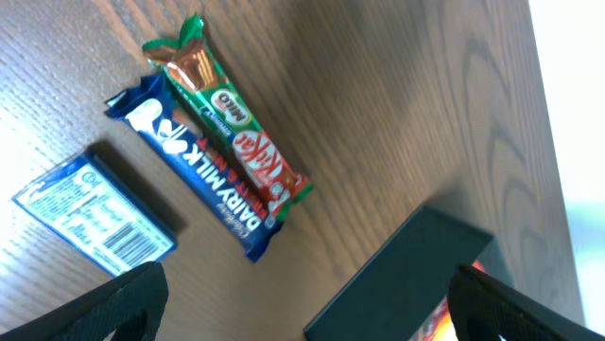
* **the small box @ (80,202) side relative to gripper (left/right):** left
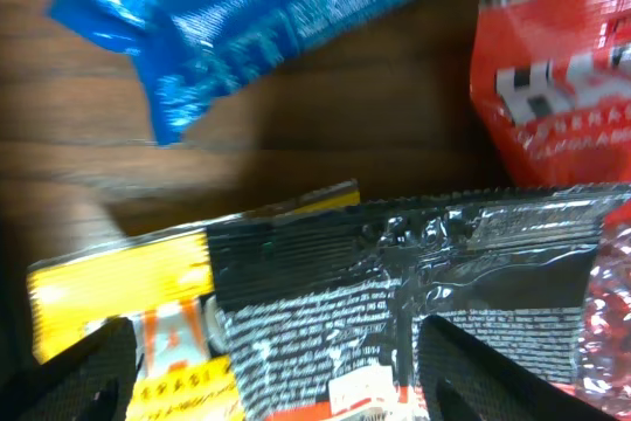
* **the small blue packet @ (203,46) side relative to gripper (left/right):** left
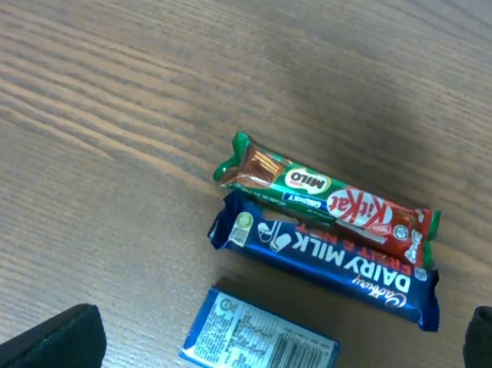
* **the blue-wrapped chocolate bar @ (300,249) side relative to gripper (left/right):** right
